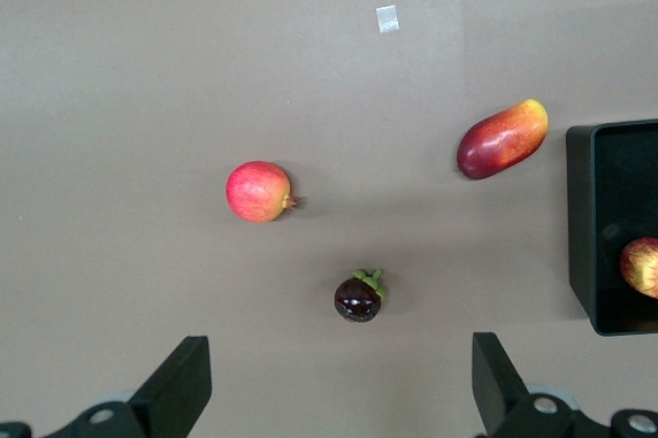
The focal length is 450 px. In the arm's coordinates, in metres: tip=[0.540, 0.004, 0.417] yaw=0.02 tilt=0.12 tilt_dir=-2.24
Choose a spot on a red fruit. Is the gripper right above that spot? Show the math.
Red fruit: pixel (259, 187)
Going straight down, the gripper lands at: (389, 164)
Error right in the image: about -0.152 m
Error up in the image: about -0.017 m
Image right, in the arm's axes = (cos(yaw), sin(yaw)) = (cos(0.02), sin(0.02)) = (1.000, 0.020)
Image up, in the arm's axes = (-sin(yaw), cos(yaw)) = (-0.020, 1.000)
Move = error right * image right + error up * image up = -0.152 * (1.000, 0.020) + (-0.017) * (-0.020, 1.000) = (-0.152, -0.020) m
New position = tip + move = (0.540, 0.004) + (-0.152, -0.020) = (0.388, -0.016) m
Distance to move = sqrt((-0.152)^2 + (-0.020)^2) = 0.153 m
Lined up (within 0.02 m)? 0.153 >= 0.02, so no
